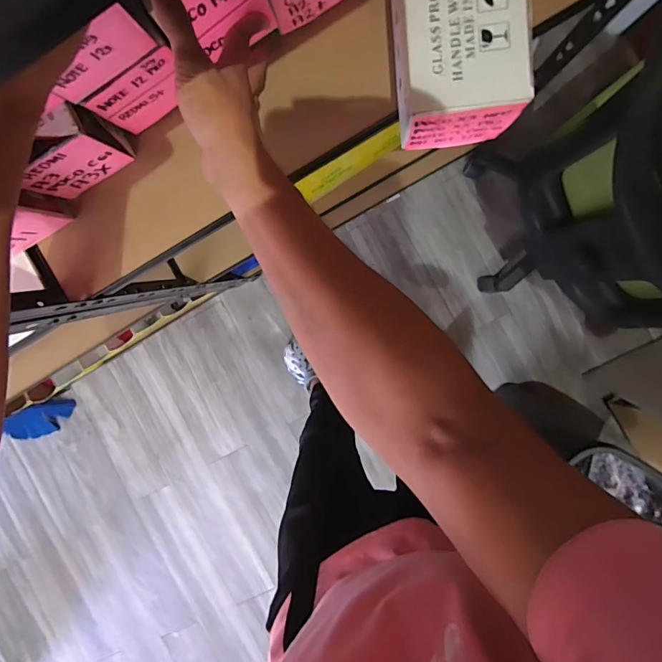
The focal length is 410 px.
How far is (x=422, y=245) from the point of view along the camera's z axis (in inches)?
48.07

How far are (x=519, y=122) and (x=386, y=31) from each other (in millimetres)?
1000

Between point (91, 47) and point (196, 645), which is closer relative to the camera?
point (91, 47)

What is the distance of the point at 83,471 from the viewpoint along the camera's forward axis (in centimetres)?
141.2

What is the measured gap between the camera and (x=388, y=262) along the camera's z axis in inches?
50.83

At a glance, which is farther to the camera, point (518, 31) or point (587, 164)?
point (587, 164)

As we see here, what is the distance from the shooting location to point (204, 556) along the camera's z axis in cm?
143.5

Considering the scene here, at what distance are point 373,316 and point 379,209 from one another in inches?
38.22

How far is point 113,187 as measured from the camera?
0.45 meters

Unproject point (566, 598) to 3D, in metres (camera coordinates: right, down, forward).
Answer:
(0.095, 0.107, 0.186)

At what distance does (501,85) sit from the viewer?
31.0 cm

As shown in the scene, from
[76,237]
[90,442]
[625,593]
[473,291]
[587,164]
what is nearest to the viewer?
[625,593]

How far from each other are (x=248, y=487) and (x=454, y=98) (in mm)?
1336

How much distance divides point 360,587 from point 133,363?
4.032 feet

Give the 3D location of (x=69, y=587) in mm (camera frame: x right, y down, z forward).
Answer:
(-905, 873, 1486)

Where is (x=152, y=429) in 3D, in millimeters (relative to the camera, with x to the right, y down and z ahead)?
(-598, 322, 1393)

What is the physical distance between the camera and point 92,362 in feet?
3.71

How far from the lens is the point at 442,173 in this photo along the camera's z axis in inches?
44.87

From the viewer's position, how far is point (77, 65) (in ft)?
0.99

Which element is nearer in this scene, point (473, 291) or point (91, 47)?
point (91, 47)

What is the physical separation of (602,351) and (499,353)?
302 mm

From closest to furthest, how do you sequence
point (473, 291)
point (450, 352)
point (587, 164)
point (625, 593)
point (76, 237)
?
point (625, 593), point (450, 352), point (76, 237), point (587, 164), point (473, 291)

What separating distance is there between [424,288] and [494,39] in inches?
38.32
